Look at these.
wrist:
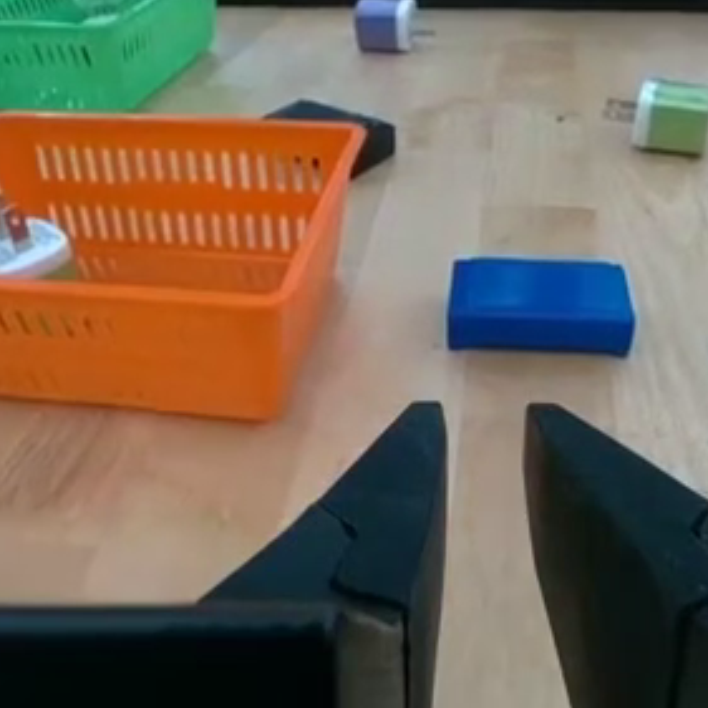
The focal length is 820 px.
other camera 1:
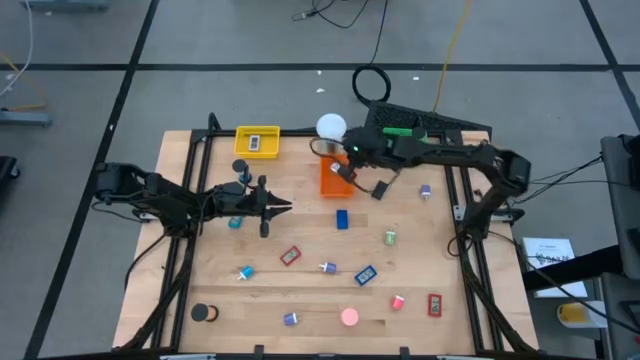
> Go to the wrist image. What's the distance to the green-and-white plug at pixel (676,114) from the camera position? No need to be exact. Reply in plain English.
I'd estimate 38 centimeters.
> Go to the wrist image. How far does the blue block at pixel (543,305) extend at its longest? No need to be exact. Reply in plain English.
It's about 6 centimeters long.
